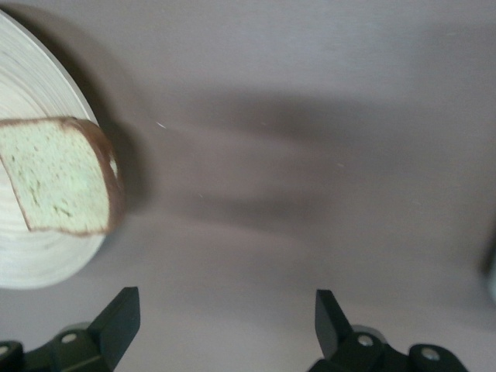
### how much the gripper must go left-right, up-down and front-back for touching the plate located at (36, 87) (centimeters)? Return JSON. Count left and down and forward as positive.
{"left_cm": 18.1, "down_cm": -13.7, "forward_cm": 12.4}

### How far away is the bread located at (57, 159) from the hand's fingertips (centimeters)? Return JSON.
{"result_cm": 20.8}

